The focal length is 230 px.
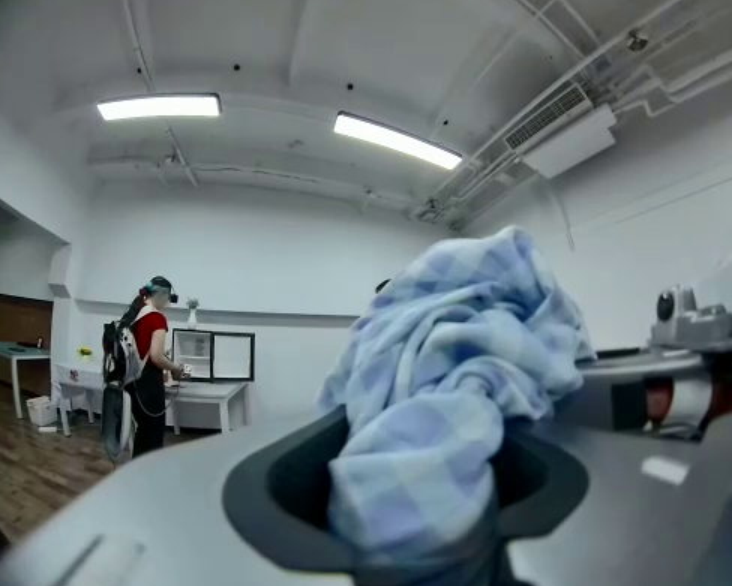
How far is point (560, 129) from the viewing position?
4.211 ft

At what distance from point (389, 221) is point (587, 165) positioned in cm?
260.6

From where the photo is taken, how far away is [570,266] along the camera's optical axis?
1807 millimetres

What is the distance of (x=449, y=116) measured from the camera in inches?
74.86

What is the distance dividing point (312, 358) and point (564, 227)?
3.29 metres

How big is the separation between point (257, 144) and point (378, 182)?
151.9cm

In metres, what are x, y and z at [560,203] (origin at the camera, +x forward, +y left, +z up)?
(1.901, -2.162, 1.047)

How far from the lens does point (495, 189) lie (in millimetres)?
2723

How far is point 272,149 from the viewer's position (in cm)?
233.1

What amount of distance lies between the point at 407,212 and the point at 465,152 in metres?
1.23

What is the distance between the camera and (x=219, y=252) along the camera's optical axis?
2.47 metres

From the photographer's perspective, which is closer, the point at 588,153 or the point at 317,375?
the point at 588,153

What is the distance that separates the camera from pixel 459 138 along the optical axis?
2.17 m

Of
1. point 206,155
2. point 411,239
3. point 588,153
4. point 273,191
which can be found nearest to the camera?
point 588,153

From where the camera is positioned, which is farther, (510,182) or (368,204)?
(368,204)

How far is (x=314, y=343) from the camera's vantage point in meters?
2.70

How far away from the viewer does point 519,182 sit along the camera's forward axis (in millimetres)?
2322

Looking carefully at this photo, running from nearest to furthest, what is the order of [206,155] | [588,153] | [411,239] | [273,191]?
[588,153], [206,155], [273,191], [411,239]

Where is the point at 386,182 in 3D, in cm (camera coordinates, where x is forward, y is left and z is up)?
(275.9, -23.5, 144.5)

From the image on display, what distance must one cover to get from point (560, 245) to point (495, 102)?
66.10 inches

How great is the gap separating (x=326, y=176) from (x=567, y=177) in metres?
2.83

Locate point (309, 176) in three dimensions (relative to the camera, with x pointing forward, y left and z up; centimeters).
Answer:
(246.5, 67.8, 134.9)
